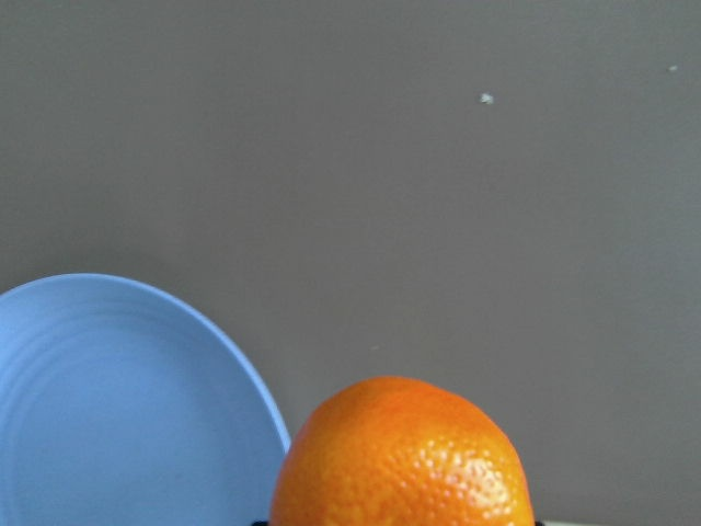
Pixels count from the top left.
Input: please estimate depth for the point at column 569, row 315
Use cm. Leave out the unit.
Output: 23.5
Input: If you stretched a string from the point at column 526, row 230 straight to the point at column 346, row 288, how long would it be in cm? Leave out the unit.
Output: 9.2
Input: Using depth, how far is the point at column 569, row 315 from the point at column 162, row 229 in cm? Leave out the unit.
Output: 21.3
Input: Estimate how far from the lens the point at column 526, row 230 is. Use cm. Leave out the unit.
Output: 24.1
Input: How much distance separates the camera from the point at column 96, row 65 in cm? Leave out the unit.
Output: 29.0
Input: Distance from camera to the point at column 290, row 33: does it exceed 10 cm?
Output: yes
